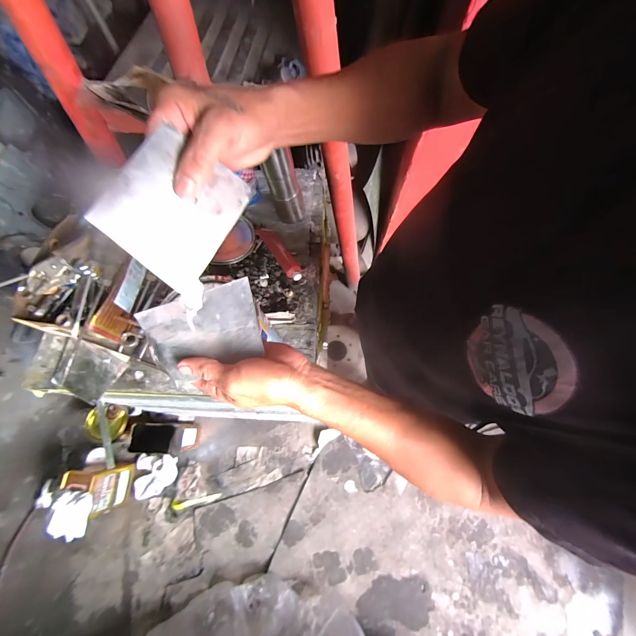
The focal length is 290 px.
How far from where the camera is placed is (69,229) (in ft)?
2.018

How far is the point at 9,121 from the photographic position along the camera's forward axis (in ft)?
4.436

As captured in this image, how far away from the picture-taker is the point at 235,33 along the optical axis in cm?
143.1

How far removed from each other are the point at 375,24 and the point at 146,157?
102.8cm

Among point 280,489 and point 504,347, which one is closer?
point 504,347

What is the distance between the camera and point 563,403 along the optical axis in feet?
0.614

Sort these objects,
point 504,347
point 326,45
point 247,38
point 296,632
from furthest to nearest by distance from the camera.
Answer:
point 247,38 > point 296,632 > point 326,45 > point 504,347

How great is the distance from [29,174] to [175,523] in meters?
1.675

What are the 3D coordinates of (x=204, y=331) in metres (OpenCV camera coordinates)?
(-0.126, 0.014, 0.319)

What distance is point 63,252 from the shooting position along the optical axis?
1.885ft

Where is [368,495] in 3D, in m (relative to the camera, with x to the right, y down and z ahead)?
(0.208, 0.733, 1.187)

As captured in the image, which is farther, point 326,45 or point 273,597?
point 273,597

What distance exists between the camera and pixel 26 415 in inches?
51.75

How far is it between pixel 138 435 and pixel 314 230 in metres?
0.962

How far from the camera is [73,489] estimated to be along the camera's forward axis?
983 millimetres

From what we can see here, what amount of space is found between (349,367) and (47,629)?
1.463m

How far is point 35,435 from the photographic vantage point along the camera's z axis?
4.228ft

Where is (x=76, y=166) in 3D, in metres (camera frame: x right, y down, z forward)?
(-1.237, -0.774, 1.473)

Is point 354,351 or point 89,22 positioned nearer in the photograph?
point 354,351

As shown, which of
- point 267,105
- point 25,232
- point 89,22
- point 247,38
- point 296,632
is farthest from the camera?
point 89,22

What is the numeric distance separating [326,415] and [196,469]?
3.857 ft

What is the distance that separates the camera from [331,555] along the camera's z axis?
111.2cm

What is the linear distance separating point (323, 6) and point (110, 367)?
802 millimetres
